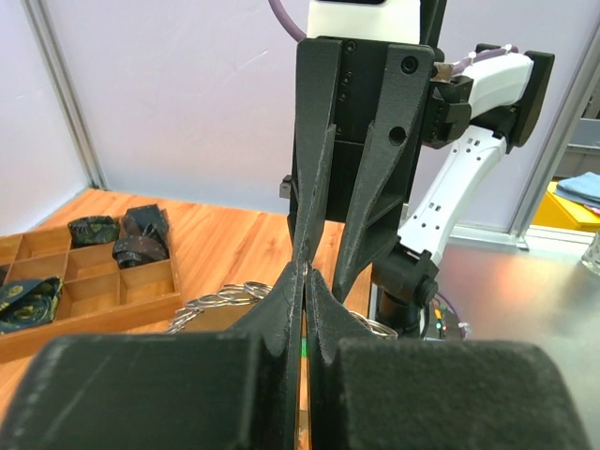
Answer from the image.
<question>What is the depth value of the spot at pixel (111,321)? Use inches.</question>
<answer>The spot at pixel (111,321) appears at a camera distance of 21.3 inches.</answer>
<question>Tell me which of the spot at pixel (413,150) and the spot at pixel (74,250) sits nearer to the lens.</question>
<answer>In this photo, of the spot at pixel (413,150) and the spot at pixel (74,250), the one closer to the camera is the spot at pixel (413,150).</answer>
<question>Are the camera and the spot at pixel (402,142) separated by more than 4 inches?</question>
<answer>Yes</answer>
